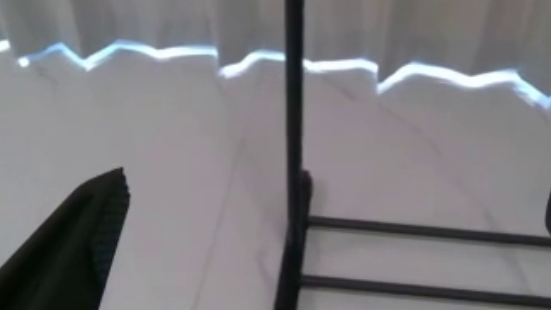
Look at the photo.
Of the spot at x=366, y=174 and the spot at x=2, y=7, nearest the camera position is the spot at x=366, y=174.
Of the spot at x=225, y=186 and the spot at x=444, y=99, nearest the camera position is the spot at x=225, y=186.
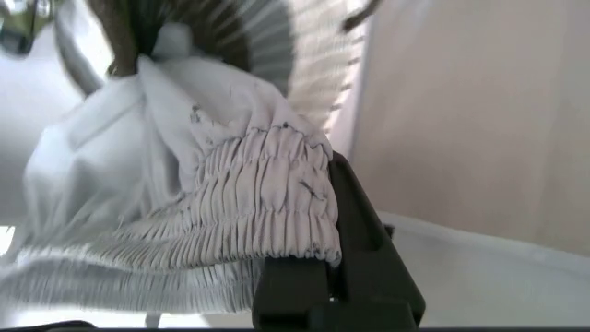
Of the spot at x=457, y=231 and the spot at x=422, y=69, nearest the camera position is the spot at x=457, y=231.
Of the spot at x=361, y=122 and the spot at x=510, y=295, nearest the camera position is the spot at x=510, y=295.
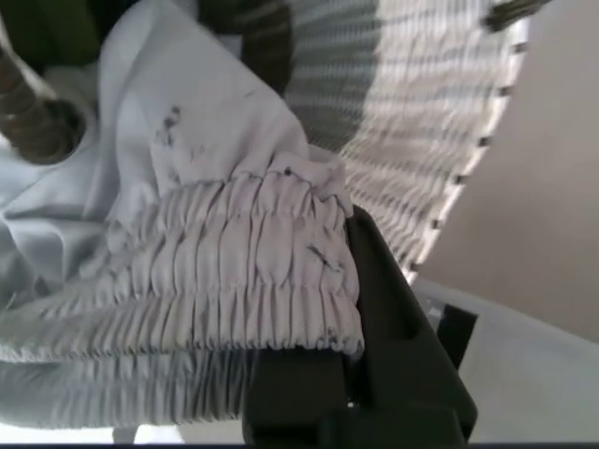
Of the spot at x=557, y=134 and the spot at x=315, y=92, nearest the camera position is the spot at x=315, y=92.
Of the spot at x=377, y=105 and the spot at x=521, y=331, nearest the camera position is the spot at x=377, y=105.
